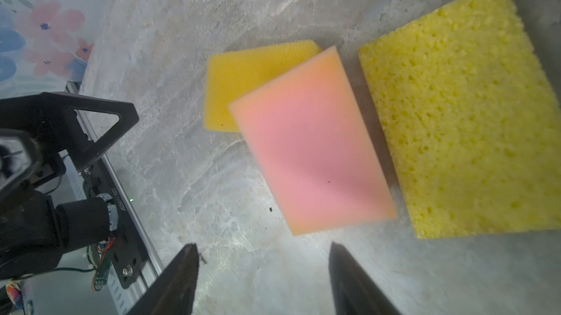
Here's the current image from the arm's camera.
- Does a leftward nudge carry the bright yellow sponge seen at 496,173 away from the centre or toward the centre of the image?
- Toward the centre.
- If x-coordinates increased from the right edge toward the left edge, would the pale sponge seen at 298,118 have a higher x-coordinate than the bright yellow sponge seen at 496,173?
- Yes.
